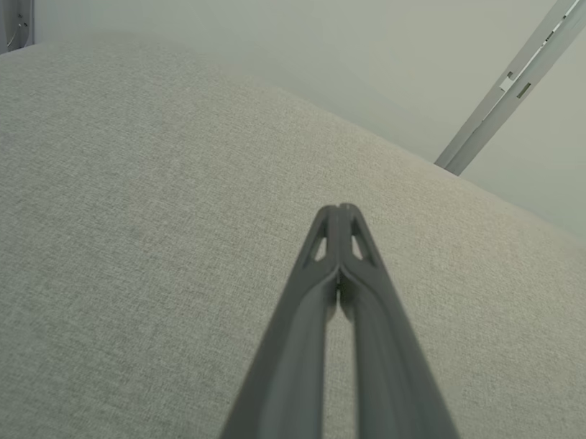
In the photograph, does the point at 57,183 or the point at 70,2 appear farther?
the point at 70,2

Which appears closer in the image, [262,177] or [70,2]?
[262,177]

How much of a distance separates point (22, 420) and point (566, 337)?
0.393m

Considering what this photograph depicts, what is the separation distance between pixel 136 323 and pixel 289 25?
2.188 feet

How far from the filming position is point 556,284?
0.363 metres

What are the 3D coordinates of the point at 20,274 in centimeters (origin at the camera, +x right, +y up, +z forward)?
(-14.0, -2.8, 19.0)

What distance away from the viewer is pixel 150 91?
34.1 cm

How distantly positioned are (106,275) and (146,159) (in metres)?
0.101

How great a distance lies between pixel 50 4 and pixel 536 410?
1.053 metres

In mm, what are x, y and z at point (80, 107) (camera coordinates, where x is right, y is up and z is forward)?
(-171, 91, 290)

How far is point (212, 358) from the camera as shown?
0.196 metres

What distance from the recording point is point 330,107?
773 millimetres

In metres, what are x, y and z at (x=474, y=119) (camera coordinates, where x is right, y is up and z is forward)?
(0.397, 0.218, 0.725)

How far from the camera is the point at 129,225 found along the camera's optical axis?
0.748 feet

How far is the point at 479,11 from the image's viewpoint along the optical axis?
601mm

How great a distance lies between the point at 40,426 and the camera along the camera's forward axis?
0.158 m

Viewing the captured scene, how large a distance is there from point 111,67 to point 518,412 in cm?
45.8

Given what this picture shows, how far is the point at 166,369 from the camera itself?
186 mm

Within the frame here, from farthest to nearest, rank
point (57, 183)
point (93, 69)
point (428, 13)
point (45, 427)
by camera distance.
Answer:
point (428, 13), point (93, 69), point (57, 183), point (45, 427)

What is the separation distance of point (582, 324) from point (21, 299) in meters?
0.451

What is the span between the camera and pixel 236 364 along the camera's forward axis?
0.649ft

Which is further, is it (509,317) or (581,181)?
(581,181)

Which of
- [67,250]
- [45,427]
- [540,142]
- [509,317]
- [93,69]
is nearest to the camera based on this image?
[45,427]
